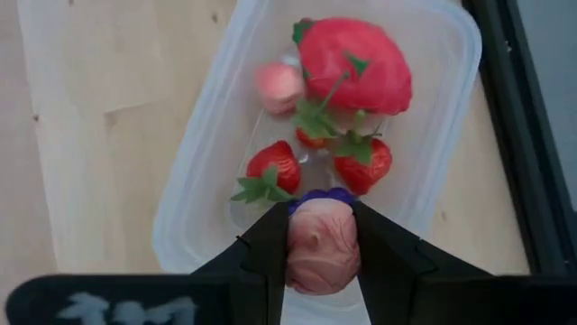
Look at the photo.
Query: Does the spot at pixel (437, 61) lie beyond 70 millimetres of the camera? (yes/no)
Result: Yes.
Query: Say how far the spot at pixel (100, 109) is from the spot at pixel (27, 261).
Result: Approx. 109 millimetres.
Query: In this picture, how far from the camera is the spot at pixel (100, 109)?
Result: Approx. 195 millimetres.
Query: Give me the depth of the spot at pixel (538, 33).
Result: Approx. 177 millimetres.
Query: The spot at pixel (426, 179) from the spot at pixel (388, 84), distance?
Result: Approx. 52 millimetres.
